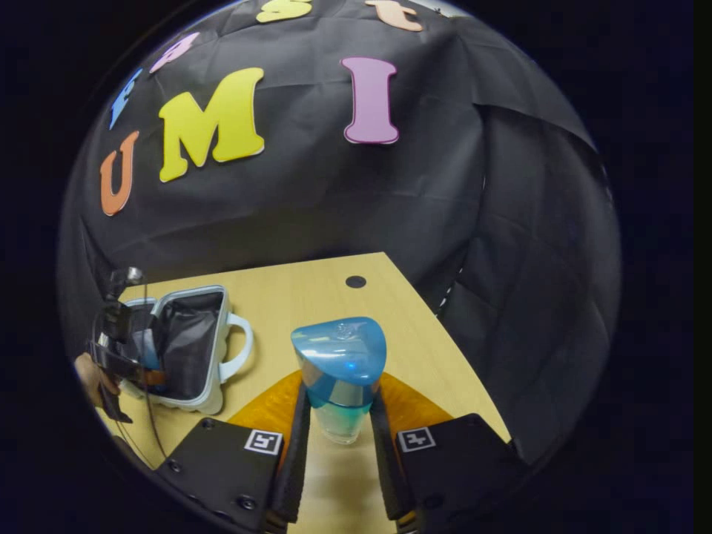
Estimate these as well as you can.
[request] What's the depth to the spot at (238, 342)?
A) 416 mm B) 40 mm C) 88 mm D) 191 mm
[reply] A
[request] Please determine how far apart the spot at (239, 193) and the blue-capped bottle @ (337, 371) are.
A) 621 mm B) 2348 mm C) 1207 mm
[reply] A
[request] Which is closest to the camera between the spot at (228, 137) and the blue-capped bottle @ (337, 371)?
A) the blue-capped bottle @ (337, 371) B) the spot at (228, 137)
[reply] A
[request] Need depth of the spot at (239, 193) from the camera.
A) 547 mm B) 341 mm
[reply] A
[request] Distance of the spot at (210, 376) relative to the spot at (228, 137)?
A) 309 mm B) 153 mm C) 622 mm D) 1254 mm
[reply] C
